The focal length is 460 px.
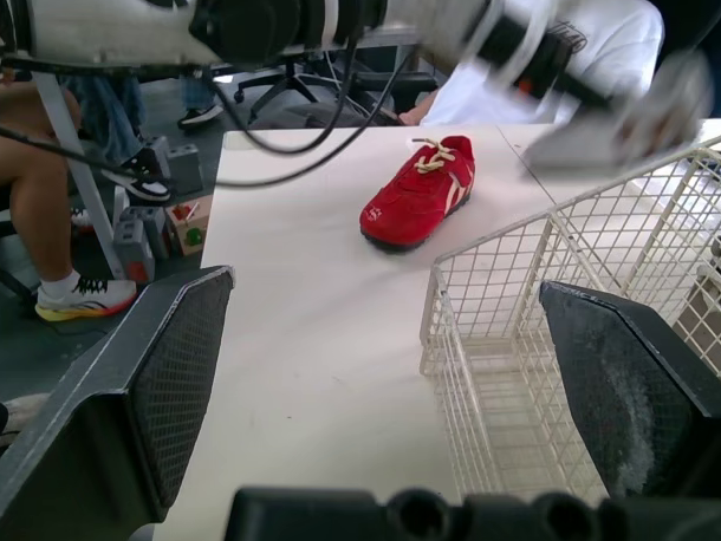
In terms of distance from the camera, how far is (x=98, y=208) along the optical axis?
1.060 meters

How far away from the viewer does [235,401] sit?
0.319 metres

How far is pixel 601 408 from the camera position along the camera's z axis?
7.7 centimetres

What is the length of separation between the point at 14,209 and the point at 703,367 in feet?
3.872

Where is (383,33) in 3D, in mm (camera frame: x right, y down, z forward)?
(16, -165, 323)

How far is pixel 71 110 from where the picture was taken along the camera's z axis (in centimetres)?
99.4

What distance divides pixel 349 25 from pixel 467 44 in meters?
0.086

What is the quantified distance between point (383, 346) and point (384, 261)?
10.0cm

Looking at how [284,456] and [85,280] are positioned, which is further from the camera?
[85,280]

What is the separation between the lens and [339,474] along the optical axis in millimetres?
278

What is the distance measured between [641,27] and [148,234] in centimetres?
114.6

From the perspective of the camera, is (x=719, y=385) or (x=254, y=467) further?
(x=254, y=467)

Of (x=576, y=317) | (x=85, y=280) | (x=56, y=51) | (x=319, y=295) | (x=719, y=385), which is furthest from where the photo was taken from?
(x=85, y=280)

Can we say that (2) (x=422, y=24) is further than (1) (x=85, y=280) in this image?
No

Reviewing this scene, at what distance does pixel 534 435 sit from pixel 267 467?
170 millimetres

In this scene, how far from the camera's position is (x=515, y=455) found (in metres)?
0.284

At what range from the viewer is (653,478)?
6.4cm

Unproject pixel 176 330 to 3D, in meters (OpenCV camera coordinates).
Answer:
(-0.028, 0.009, 0.071)

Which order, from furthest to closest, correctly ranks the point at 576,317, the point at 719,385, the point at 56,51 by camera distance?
1. the point at 56,51
2. the point at 576,317
3. the point at 719,385

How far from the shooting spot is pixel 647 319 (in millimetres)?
73

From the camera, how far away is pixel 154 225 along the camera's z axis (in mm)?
1178

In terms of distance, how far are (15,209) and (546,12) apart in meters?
1.056

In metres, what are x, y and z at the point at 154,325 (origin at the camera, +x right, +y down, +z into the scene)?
(-0.030, 0.008, 0.068)
